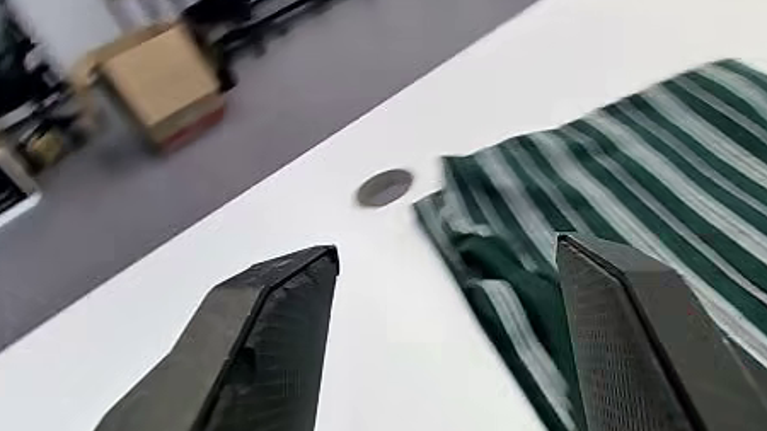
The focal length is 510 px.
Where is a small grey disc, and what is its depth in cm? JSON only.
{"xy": [387, 188], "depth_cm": 41.6}
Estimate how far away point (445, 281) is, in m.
0.31
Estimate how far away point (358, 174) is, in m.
0.45
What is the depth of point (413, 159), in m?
0.44
